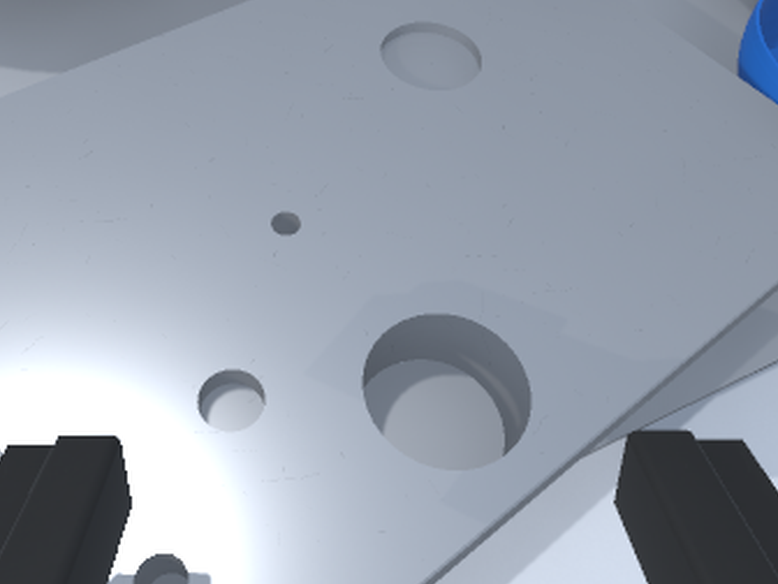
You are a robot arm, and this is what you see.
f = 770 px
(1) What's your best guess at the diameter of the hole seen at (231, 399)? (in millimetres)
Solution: 13 mm
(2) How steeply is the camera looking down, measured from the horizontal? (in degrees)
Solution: 57 degrees
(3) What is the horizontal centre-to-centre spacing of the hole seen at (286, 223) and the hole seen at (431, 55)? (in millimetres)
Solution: 72 mm
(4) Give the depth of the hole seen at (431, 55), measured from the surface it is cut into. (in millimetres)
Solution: 4 mm
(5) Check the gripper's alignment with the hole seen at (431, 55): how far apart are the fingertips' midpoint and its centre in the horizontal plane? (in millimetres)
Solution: 134 mm
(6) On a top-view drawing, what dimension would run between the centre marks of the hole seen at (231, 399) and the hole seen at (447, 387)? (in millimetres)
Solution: 43 mm
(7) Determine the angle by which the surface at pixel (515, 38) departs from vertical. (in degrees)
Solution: 90 degrees
